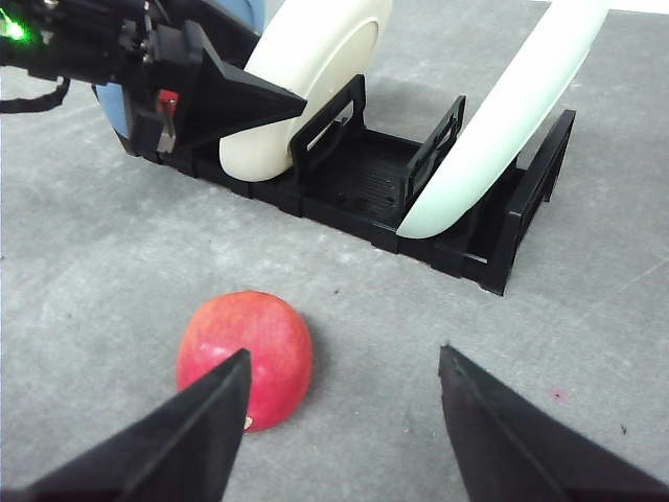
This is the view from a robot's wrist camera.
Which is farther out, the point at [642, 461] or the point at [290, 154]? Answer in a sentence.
Looking at the point at [642, 461] and the point at [290, 154], the one further back is the point at [290, 154].
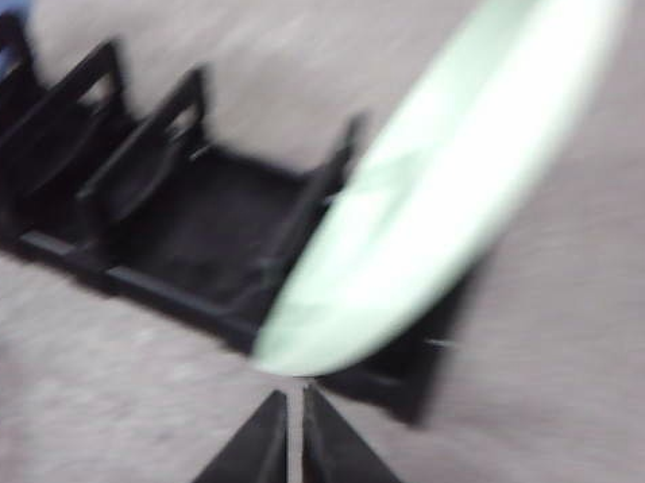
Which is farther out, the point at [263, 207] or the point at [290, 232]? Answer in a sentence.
Looking at the point at [263, 207] and the point at [290, 232], the one further back is the point at [263, 207].
